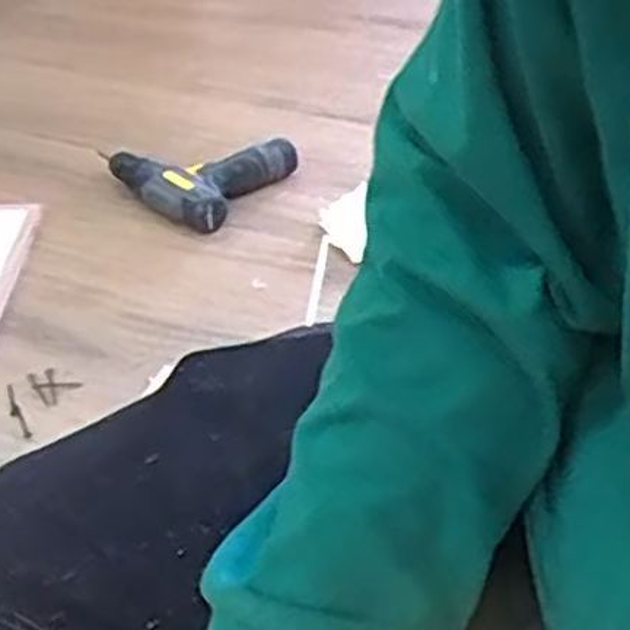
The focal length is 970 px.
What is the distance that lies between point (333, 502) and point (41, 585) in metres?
0.18

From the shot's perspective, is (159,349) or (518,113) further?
(159,349)

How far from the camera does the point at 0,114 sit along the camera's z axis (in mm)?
1350

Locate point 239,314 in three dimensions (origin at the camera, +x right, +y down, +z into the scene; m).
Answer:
(-0.080, -0.002, 1.023)

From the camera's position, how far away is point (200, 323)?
101.0 centimetres

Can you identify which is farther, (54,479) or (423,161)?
(54,479)

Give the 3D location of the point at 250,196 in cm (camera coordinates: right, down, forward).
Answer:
(-7.8, -14.3, 115.2)

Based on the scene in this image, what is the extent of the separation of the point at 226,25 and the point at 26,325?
35.75 inches

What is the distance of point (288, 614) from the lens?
340mm

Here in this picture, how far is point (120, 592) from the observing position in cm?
45.2

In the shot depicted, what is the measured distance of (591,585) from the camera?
13.92 inches

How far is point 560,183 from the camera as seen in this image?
0.33 m

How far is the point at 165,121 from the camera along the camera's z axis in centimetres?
133.1

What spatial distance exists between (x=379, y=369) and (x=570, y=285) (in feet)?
0.24

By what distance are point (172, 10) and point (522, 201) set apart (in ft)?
5.01

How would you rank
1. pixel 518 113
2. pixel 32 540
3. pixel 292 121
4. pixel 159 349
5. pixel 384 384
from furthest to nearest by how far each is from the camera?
pixel 292 121
pixel 159 349
pixel 32 540
pixel 384 384
pixel 518 113

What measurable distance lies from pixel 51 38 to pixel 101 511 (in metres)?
1.27

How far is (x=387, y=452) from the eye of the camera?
348mm

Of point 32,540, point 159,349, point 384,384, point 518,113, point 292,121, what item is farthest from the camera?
point 292,121

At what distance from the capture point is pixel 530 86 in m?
0.31

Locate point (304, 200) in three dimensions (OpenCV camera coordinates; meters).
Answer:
(-0.013, -0.136, 1.137)

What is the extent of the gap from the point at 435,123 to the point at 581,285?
0.254 feet

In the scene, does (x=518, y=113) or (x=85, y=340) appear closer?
(x=518, y=113)
